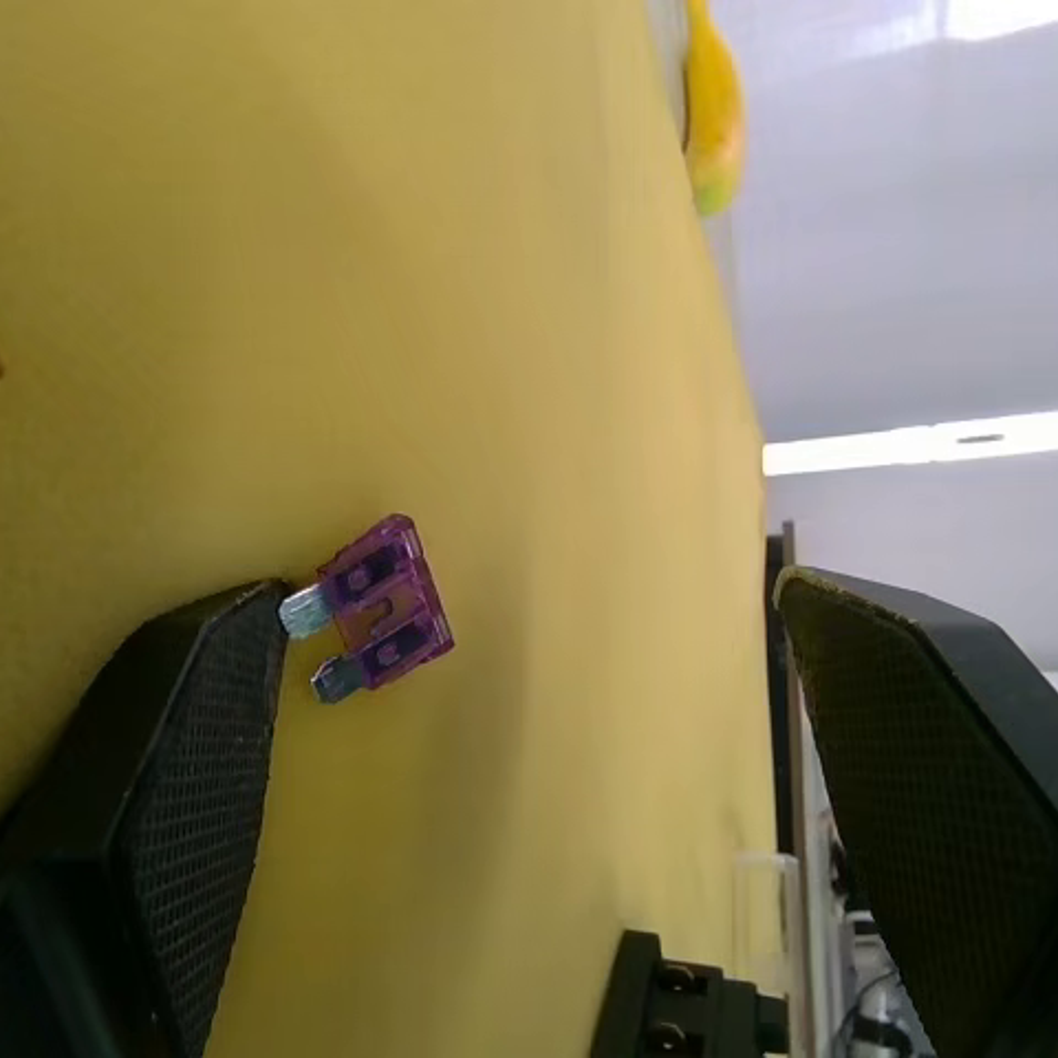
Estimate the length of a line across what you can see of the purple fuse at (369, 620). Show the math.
Physical size ~ 1.7 cm
Edge pixels: (338, 552), (397, 678)
Apparent size = sqrt((397 - 338)**2 + (678 - 552)**2) = 139 px
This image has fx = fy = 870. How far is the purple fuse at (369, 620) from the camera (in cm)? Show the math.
Depth = focal length * physical size / apparent size = 870 * 1.7 / 139 = 10.6 cm
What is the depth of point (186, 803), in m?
0.07
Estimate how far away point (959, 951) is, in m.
0.07
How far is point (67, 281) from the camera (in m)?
0.07
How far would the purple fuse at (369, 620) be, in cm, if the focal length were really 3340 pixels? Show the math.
Depth = focal length * physical size / apparent size = 3340 * 1.7 / 139 = 40.8 cm
